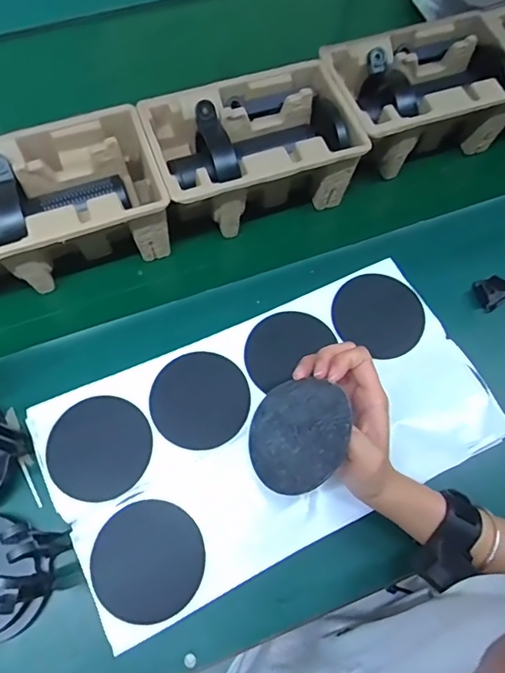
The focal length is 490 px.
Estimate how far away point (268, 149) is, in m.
0.54
